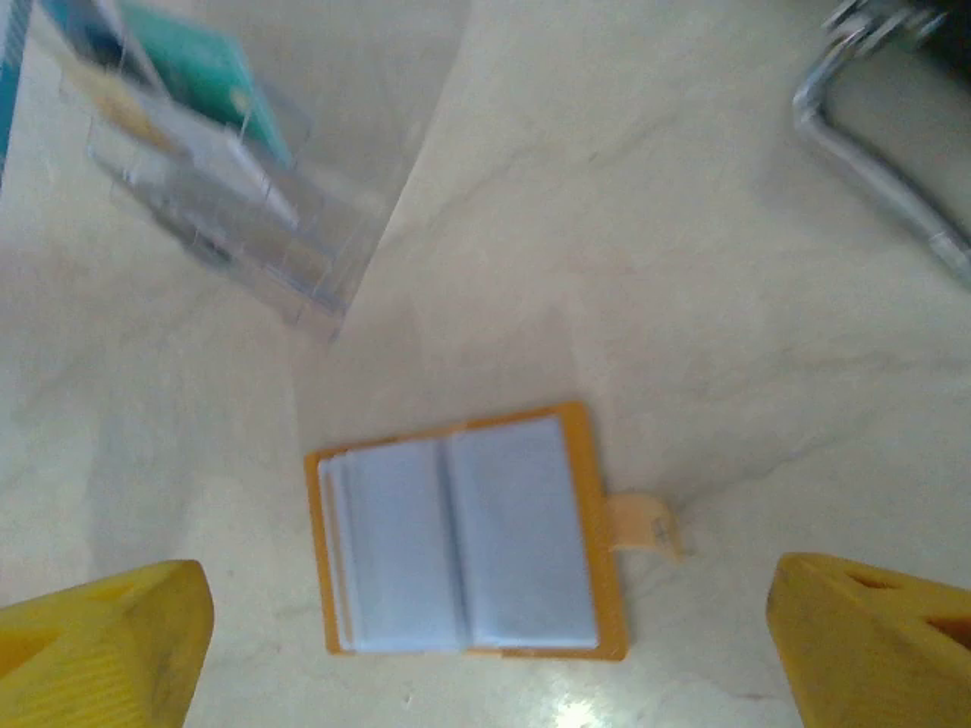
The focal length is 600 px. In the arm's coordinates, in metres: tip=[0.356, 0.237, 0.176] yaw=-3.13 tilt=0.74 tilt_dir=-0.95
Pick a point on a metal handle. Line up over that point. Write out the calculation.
Metal handle: at (871, 170)
Where the gripper would land: (675, 498)
Gap right in the picture ≈ 0.073 m
Gap up in the picture ≈ 0.113 m
Picture right, in the arm's axes = (cos(yaw), sin(yaw)) = (cos(-3.13), sin(-3.13)) = (-1.000, -0.012)
Picture up, in the arm's axes = (-sin(yaw), cos(yaw)) = (0.012, -1.000)
Move = gap right · picture right + gap up · picture up = 0.073 · (-1.000, -0.012) + 0.113 · (0.012, -1.000) = (-0.072, -0.114) m
New position = tip + move = (0.356, 0.237) + (-0.072, -0.114) = (0.284, 0.123) m
Distance to move = √((-0.072)² + (-0.114)²) = 0.135 m
Lined up to begin with (within 0.02 m)? 0.135 ≥ 0.02, so no
